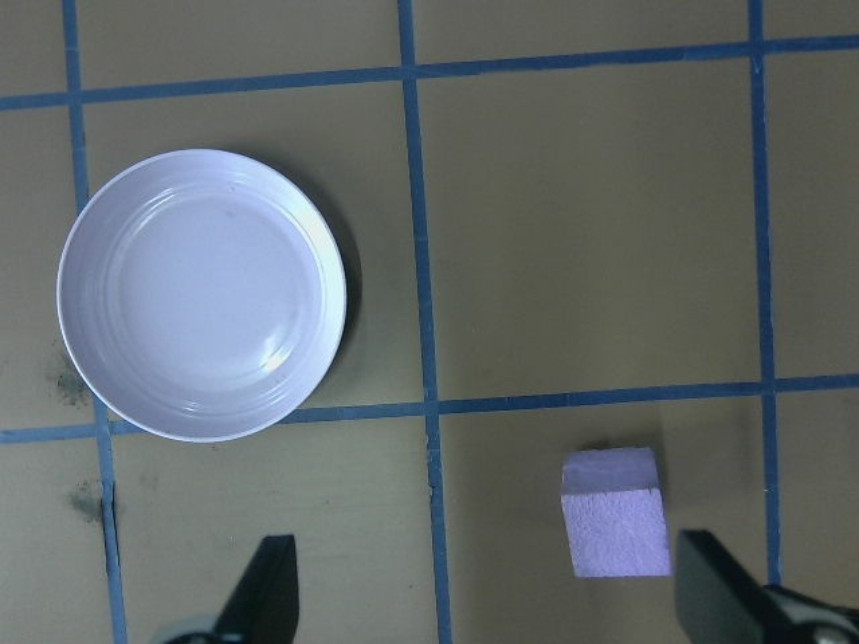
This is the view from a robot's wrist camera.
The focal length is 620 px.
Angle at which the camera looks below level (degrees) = 87
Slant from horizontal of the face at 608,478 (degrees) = 82
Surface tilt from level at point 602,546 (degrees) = 8
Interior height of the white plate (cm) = 2
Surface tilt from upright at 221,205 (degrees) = 82
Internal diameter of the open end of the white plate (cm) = 19
